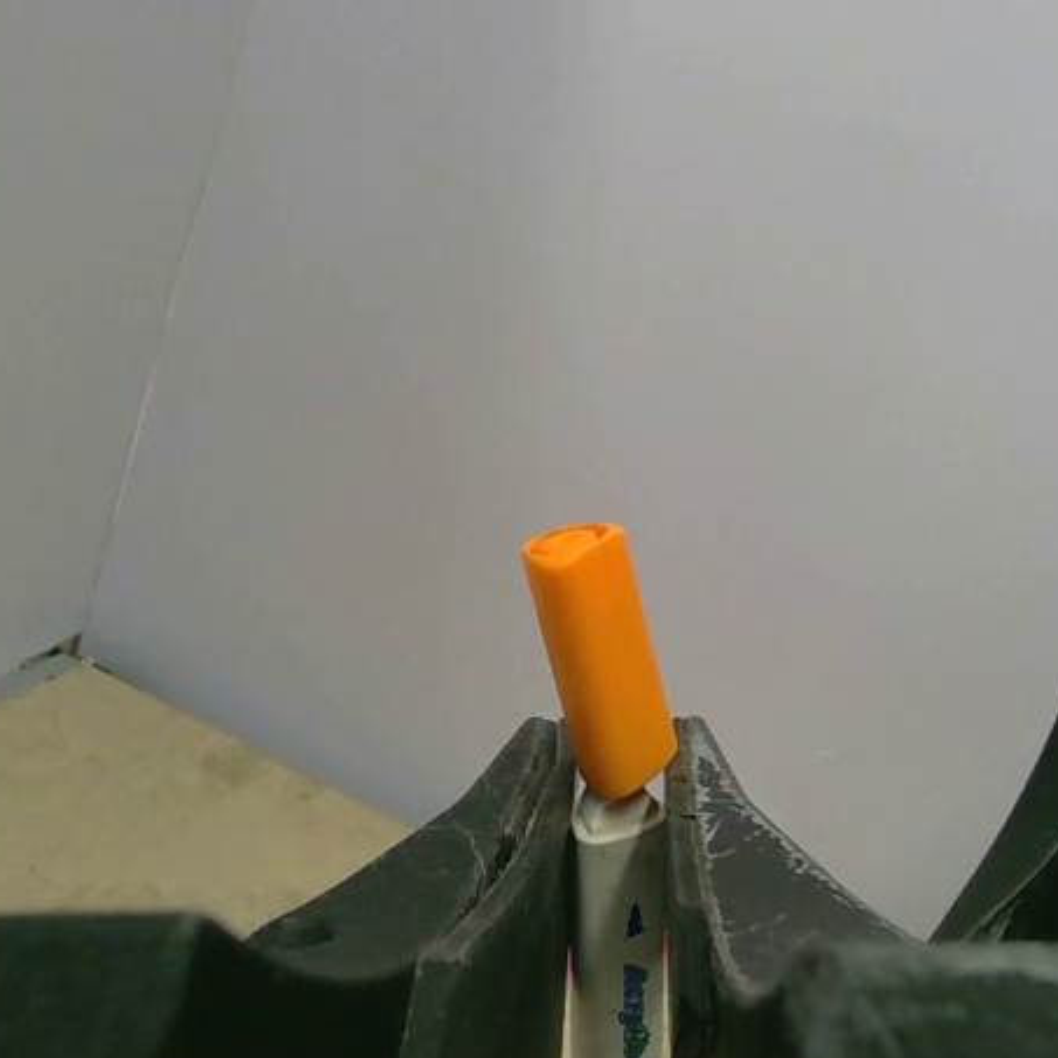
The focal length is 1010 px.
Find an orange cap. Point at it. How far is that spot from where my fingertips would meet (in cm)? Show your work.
Where the fingertips would meet: pixel (625, 734), depth ≈ 14.8 cm
Orange cap: pixel (589, 613), depth ≈ 11.4 cm
Forward = object depth - fingertip depth = 11.4 - 14.8 = -3.4 cm
Right of the fingertips ≈ -0.2 cm
Down from the fingertips ≈ -1.9 cm
Total distance = √(forward² + right² + down²) = √((-3.4)² + (-0.2)² + (-1.9)²) = 3.9 cm
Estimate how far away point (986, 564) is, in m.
0.68
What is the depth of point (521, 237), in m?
0.69
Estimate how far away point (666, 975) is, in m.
0.12
